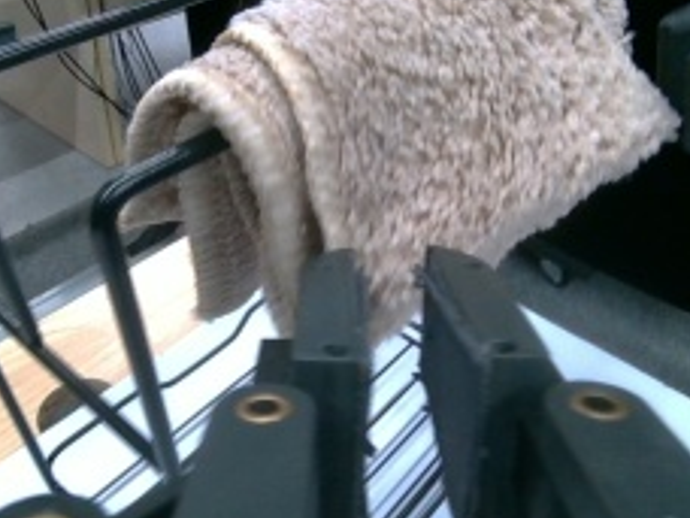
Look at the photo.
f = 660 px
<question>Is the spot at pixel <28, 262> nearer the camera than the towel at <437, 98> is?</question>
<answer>no</answer>
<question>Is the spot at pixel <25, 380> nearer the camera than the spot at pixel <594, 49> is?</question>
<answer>no</answer>
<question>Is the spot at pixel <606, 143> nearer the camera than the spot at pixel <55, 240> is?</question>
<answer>yes</answer>
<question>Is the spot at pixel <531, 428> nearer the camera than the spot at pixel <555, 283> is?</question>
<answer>yes</answer>
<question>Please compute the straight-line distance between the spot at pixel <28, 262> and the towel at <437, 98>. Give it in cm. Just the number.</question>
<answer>139.1</answer>
